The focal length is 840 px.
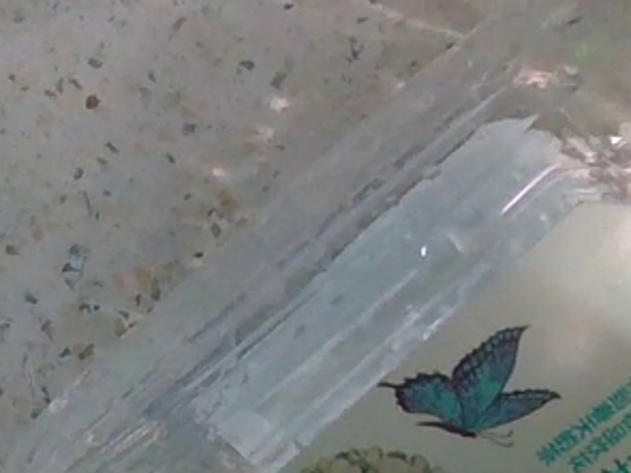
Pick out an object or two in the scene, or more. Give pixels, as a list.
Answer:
- jasmine tea bottle (516, 332)

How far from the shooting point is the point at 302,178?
140 millimetres

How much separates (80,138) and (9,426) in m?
0.055

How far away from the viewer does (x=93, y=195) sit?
0.145 meters

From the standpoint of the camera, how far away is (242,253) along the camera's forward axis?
5.67 inches

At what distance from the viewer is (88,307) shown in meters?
0.149

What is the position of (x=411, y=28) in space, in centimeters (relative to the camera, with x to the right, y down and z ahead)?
(1.6, -3.4, 13.4)

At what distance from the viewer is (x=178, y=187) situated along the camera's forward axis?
14.3 cm

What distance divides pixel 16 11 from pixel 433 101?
0.072m

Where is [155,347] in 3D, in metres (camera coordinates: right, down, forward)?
(-0.028, 0.019, 0.149)

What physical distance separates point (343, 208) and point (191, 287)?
0.099ft

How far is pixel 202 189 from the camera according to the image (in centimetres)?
14.3

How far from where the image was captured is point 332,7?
135mm

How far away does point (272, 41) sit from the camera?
0.137 metres

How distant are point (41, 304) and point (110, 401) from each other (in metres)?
0.021
